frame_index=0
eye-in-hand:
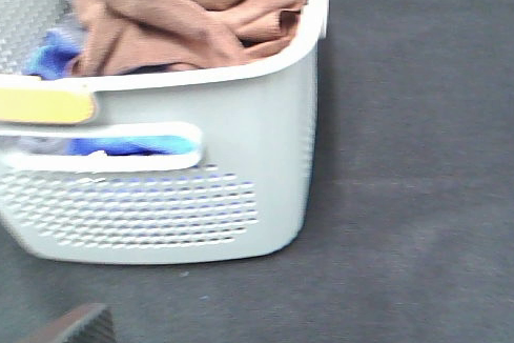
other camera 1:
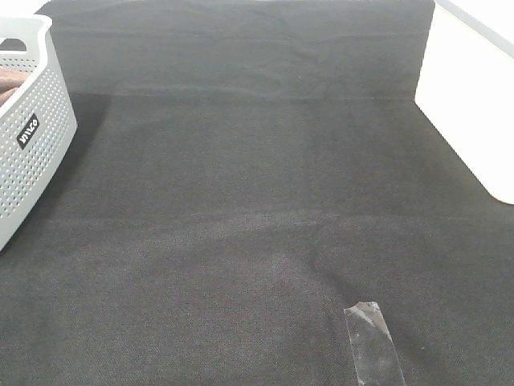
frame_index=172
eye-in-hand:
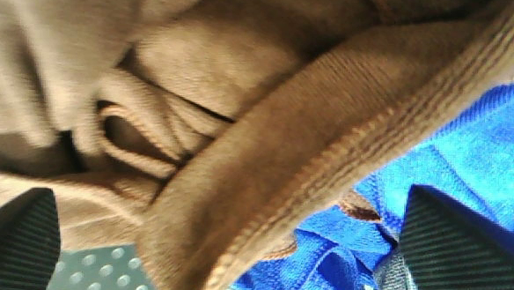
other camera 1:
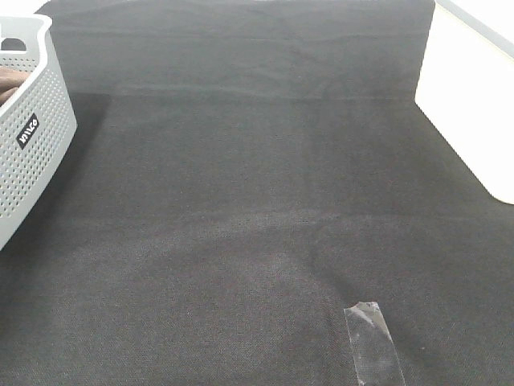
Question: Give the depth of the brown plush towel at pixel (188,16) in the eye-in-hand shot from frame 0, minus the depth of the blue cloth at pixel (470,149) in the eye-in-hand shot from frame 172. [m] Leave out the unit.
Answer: 0.299

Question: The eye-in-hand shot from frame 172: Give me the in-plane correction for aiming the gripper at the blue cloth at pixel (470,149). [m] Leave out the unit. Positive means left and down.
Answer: (-0.082, -0.005)

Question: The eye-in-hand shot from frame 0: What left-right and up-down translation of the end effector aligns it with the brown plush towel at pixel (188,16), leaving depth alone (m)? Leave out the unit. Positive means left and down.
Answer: (+0.109, -0.063)

